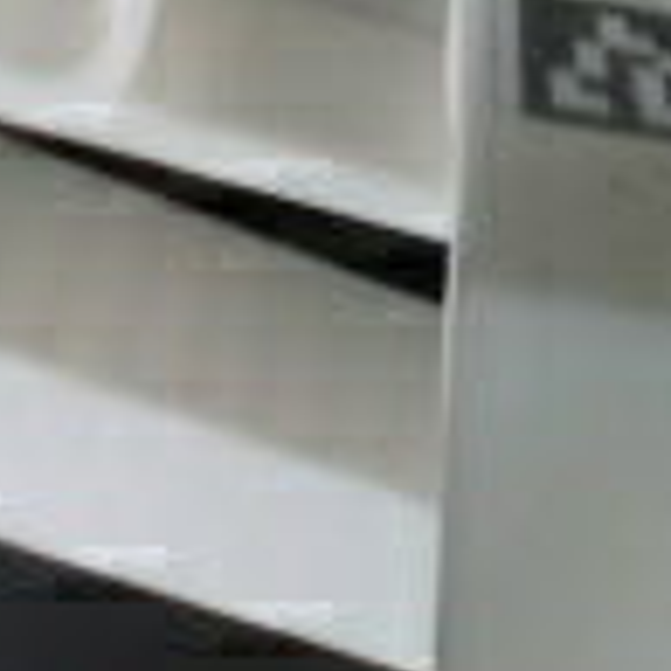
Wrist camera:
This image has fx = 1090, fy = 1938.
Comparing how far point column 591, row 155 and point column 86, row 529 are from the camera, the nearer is point column 591, row 155.
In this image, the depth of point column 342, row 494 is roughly 15.6cm.
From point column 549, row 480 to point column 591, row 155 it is 1.6cm.
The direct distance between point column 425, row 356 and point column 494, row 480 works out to 10.1cm.
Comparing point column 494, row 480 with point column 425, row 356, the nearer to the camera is point column 494, row 480.
